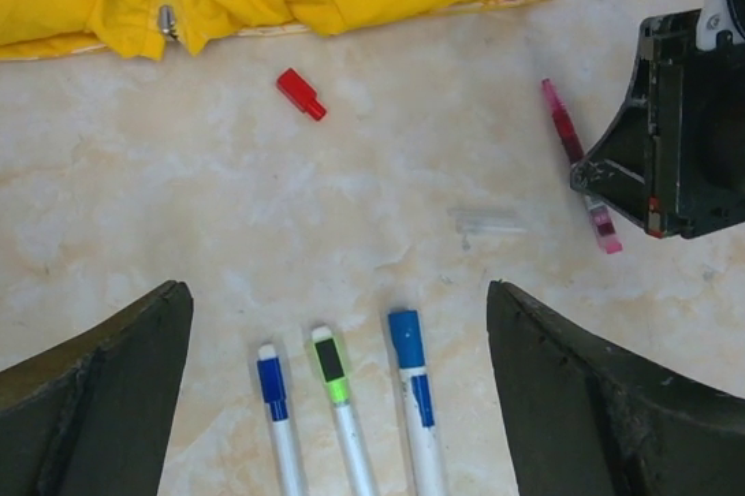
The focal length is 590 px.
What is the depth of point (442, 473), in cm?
31.7
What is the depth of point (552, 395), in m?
0.103
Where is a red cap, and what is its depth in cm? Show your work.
Location: (293, 85)
Edges: (281, 74), (323, 116)
Size in pixels = sqrt((323 - 281)^2 + (116 - 74)^2) = 59 px
Actual size: about 3.5 cm
Depth = focal length * actual size / size in pixels = 590 * 3.5 / 59 = 35.0 cm
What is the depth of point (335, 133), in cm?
35.8
